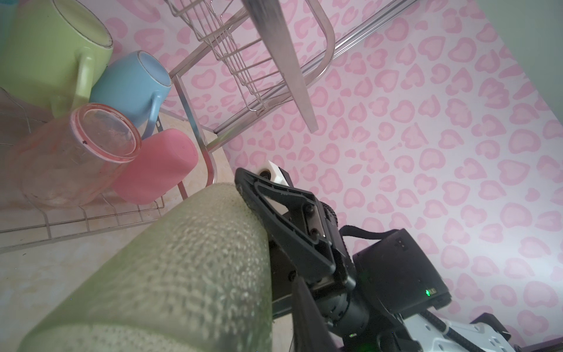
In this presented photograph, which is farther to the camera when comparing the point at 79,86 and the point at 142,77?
the point at 142,77

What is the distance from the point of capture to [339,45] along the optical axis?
675mm

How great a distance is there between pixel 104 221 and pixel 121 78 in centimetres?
19.7

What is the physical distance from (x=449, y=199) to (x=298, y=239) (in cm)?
73.3

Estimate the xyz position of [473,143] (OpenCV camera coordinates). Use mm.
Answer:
(611, -91, 601)

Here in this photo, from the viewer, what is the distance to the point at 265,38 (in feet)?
0.305

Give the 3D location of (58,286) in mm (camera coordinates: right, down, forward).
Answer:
(-244, 117, 222)

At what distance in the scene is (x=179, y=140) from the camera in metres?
0.276

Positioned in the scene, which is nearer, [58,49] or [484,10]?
[58,49]

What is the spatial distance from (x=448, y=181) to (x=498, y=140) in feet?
0.561

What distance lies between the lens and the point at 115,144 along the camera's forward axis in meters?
0.205

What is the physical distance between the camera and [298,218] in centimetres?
15.0

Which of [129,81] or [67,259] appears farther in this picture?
[129,81]

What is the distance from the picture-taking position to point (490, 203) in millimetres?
587

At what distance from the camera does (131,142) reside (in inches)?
8.82

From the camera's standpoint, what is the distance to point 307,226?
5.74 inches

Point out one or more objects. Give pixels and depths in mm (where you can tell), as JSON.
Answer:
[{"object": "blue mug", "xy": [130, 85], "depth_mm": 280}, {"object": "orange-pink tumbler", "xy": [79, 152], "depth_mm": 181}, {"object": "green mug", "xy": [51, 51], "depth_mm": 203}, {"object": "pink tumbler", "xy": [158, 167], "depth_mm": 257}, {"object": "translucent yellow-green tumbler", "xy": [188, 259]}]

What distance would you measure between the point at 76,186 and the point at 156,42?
0.344 meters
